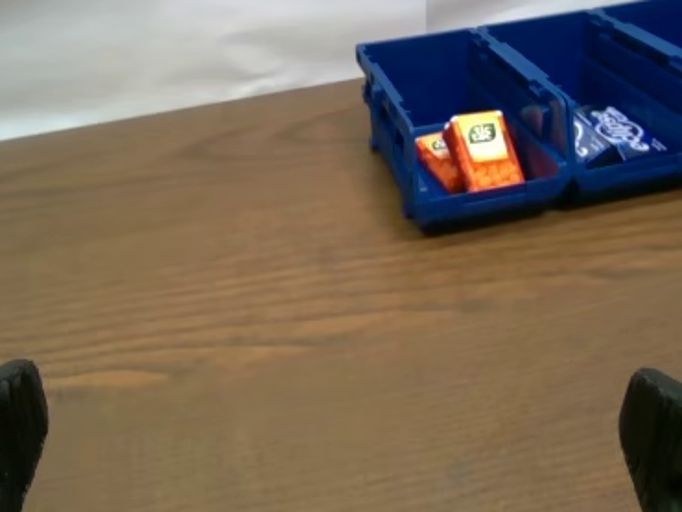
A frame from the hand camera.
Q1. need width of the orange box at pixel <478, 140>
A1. about 3.8 centimetres

